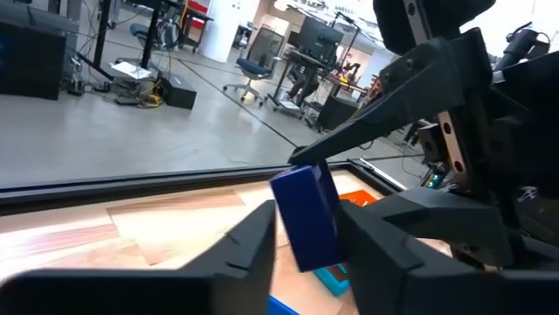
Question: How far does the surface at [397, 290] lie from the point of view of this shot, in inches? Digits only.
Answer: 2.4

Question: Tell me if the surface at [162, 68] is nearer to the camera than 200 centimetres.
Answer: Nope.

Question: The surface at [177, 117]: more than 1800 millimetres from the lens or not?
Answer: Yep.

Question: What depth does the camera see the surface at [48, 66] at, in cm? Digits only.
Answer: 203.0

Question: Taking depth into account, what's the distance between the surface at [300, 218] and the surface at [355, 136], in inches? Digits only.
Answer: 1.9

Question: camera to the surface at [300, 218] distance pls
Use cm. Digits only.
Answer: 9.8

